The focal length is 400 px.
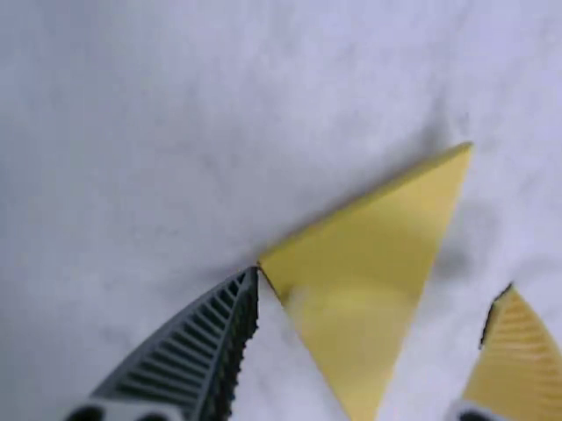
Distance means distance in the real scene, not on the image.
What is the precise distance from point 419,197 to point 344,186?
0.022 meters

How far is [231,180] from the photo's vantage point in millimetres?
121

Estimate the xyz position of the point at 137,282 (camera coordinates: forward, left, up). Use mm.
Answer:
(127, 46, -23)

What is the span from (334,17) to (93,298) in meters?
0.113

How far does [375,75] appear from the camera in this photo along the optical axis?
4.50 inches

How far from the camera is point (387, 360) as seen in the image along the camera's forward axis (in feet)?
0.405

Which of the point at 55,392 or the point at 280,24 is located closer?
the point at 280,24

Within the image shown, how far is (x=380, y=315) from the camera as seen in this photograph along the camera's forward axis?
120 millimetres

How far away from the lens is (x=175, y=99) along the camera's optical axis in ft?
0.382

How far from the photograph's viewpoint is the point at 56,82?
116 millimetres

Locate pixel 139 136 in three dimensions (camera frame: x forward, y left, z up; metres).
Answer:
(0.119, 0.042, 0.022)

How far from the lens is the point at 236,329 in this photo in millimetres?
101

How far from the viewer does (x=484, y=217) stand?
122mm

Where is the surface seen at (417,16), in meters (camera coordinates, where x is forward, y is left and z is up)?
(0.111, -0.038, 0.055)

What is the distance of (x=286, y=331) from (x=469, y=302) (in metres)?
0.059

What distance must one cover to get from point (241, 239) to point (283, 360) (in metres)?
0.043

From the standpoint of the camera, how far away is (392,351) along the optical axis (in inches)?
4.83

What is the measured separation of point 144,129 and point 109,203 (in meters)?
0.025
